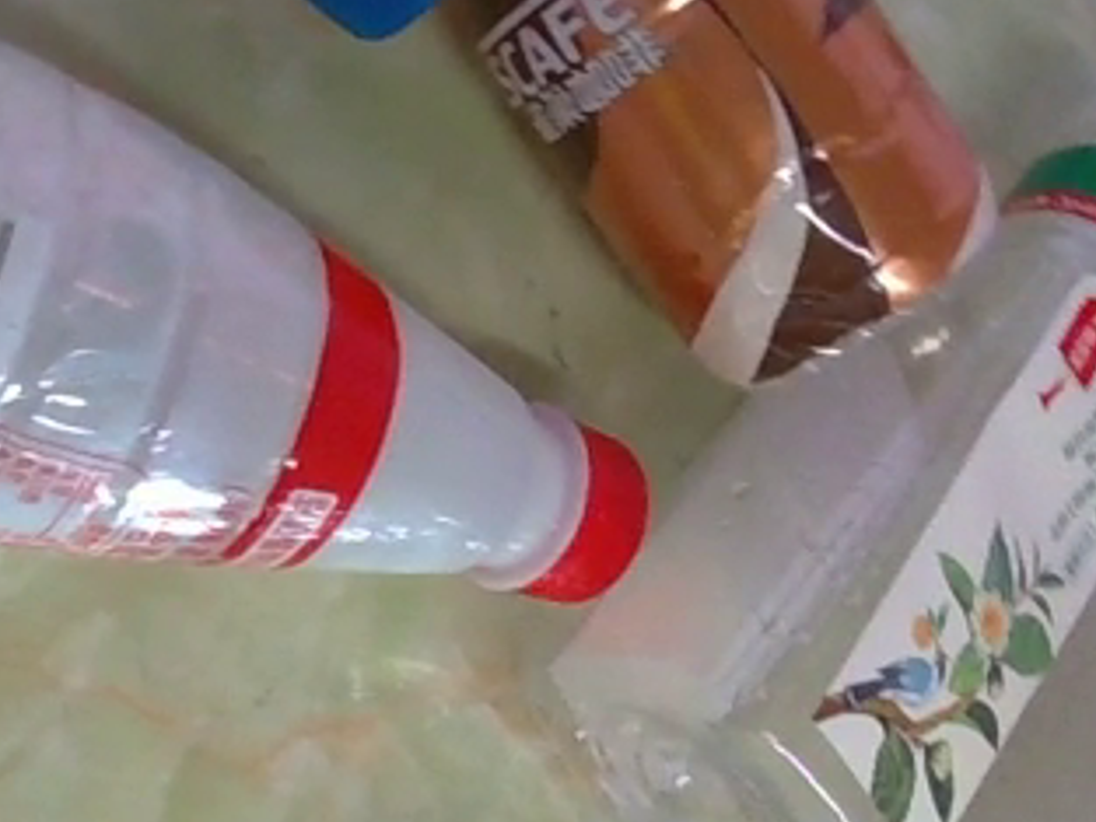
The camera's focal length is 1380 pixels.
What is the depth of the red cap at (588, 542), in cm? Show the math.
Real size: about 2.6 cm
Edges: (567, 599), (625, 449)
Size in pixels = sqrt((625 - 567)^2 + (599 - 449)^2) = 161 px
Depth = focal length * real size / size in pixels = 1380 * 2.6 / 161 = 22.3 cm
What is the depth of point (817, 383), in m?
0.248
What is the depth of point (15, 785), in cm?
19.1
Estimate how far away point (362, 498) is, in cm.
18.3
